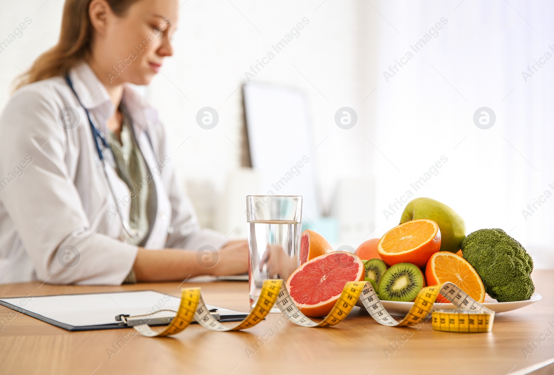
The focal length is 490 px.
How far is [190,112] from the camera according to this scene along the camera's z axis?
3.70 metres

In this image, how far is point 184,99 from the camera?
12.0 ft

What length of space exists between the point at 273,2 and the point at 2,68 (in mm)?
2425

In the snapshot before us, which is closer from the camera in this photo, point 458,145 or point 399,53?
point 458,145

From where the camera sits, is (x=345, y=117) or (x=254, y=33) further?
(x=345, y=117)

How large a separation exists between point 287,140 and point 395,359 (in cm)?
379

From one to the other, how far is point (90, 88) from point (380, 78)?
3.72 m

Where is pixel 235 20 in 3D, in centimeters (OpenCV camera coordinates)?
(-34, -139, 405)

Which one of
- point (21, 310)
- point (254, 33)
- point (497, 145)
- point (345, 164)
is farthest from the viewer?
point (345, 164)

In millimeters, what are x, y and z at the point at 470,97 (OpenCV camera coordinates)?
(1494, -693, 3746)

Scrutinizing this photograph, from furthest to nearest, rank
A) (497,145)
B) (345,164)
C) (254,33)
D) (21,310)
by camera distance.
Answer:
(345,164) > (254,33) > (497,145) > (21,310)

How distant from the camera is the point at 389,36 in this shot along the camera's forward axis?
4828 millimetres

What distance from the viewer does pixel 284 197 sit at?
2.56 ft

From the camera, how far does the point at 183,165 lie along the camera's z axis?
3643mm

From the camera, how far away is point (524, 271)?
2.61ft

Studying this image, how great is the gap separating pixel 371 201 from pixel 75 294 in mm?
3727

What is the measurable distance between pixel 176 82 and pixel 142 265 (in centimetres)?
254

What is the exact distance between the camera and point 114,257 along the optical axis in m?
1.29

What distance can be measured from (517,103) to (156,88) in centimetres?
255

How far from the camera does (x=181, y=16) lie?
3666mm

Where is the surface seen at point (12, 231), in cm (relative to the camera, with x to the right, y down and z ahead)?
(-84, 14, 155)

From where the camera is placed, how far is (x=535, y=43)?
10.8ft
